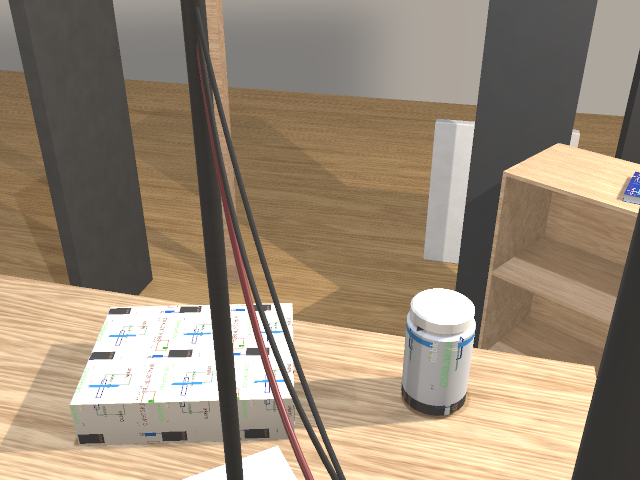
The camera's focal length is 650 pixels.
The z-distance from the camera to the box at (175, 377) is 2.2 feet.
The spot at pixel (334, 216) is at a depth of 10.4 feet.
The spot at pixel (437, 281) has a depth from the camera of 8.7 feet.
